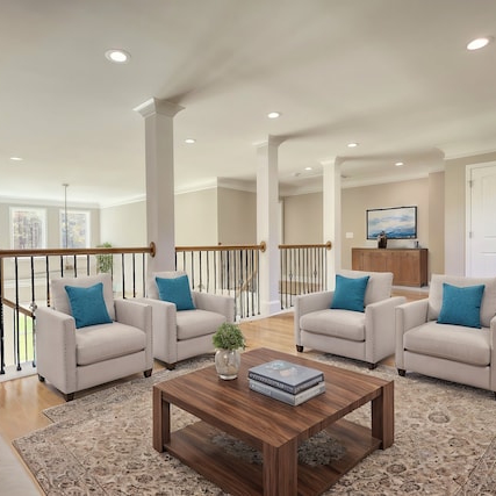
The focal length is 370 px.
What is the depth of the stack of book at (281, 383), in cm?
189.5
